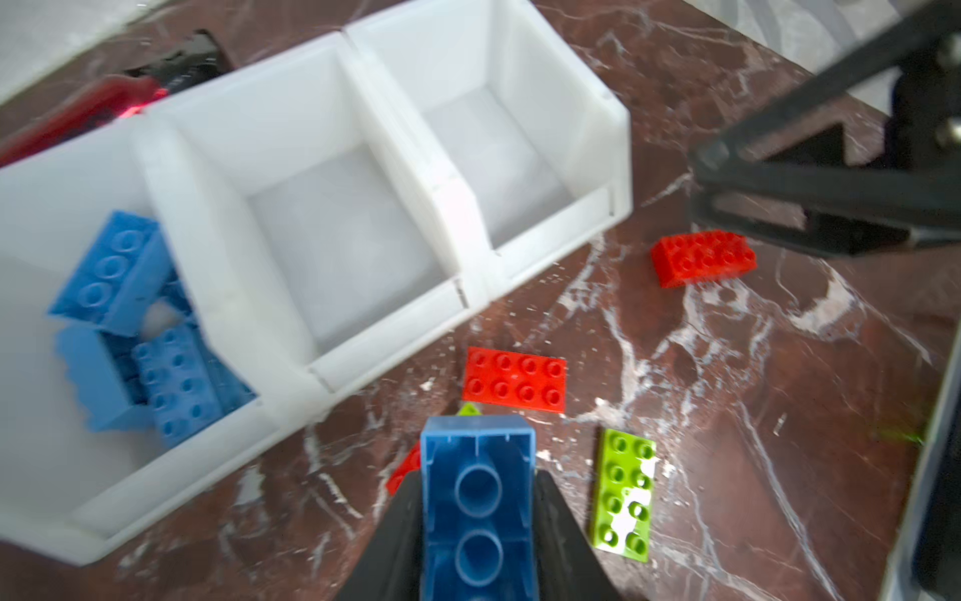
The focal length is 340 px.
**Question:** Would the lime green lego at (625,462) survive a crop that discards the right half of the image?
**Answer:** no

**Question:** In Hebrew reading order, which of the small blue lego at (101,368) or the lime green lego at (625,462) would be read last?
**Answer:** the small blue lego

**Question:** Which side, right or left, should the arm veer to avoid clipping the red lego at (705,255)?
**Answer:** left

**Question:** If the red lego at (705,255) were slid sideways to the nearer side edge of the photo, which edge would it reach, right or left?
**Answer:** right

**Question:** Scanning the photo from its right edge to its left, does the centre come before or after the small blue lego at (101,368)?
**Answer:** before

